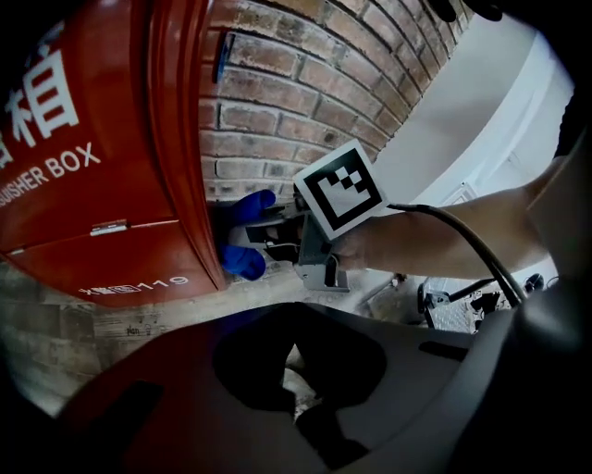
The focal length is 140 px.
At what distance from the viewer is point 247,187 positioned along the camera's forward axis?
0.353 metres

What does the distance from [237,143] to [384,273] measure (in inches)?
29.47

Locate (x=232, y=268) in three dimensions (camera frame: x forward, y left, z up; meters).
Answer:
(0.192, 0.094, -0.049)

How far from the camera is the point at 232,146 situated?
0.804 ft

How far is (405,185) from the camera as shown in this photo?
37.2 cm

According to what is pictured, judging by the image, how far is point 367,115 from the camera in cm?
26.5

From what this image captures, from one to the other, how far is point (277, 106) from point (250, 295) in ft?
1.444

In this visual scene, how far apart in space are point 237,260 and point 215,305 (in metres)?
0.215

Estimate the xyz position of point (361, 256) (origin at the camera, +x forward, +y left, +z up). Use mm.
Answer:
(150, -74, -24)

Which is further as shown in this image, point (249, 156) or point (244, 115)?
point (249, 156)

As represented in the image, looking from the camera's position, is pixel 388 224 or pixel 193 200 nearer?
pixel 193 200

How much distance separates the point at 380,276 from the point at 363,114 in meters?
0.625

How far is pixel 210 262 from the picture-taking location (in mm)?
158

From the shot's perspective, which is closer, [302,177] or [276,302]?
[302,177]

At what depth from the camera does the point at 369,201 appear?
109 millimetres

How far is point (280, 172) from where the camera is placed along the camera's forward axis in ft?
1.164

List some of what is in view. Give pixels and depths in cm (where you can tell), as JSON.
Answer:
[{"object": "brick wall", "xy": [304, 93]}, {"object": "box", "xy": [111, 184]}, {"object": "cloth", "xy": [247, 205], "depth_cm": 18.1}]

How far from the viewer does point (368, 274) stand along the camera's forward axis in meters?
0.556
